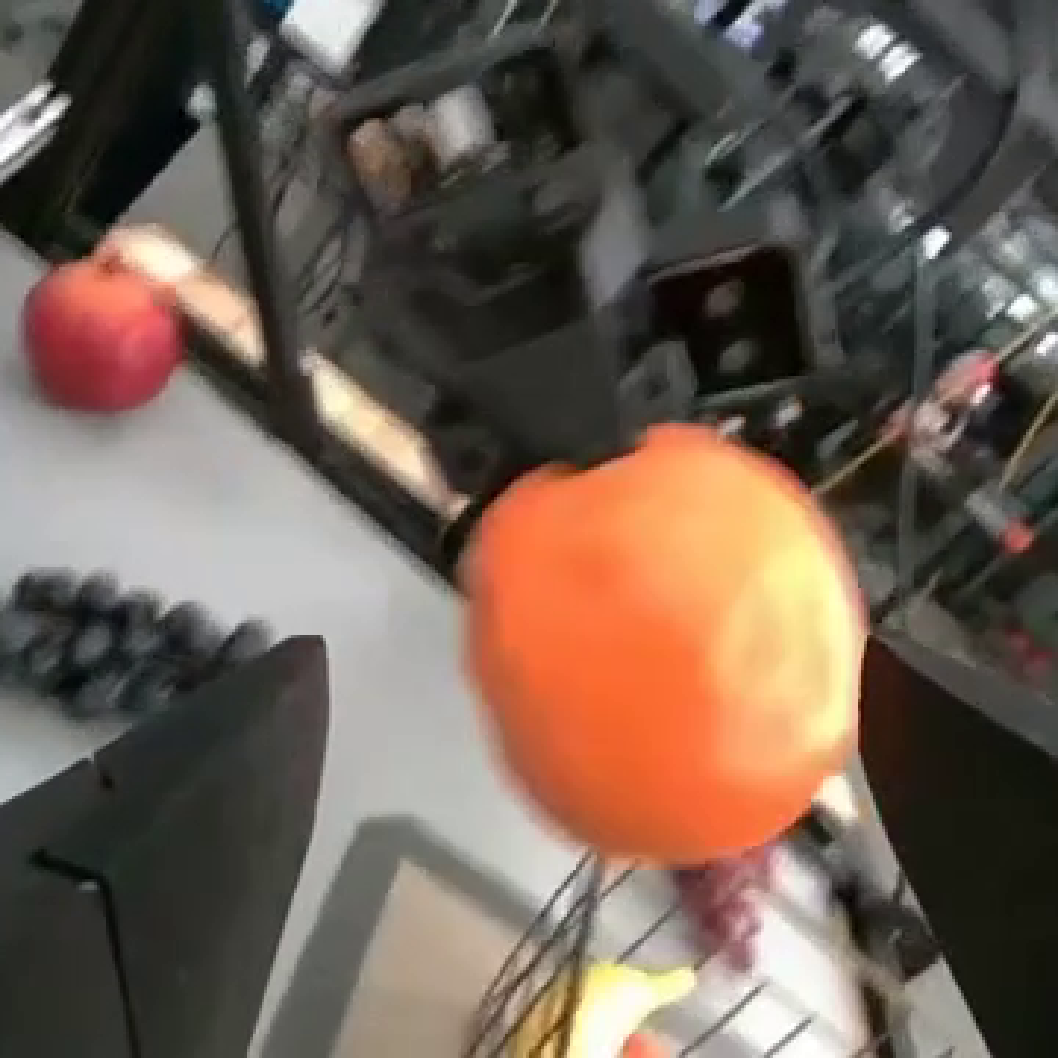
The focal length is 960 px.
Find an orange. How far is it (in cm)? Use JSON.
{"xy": [662, 636], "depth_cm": 14.5}
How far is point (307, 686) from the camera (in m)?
0.096
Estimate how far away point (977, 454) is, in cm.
408.9
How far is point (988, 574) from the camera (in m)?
4.550
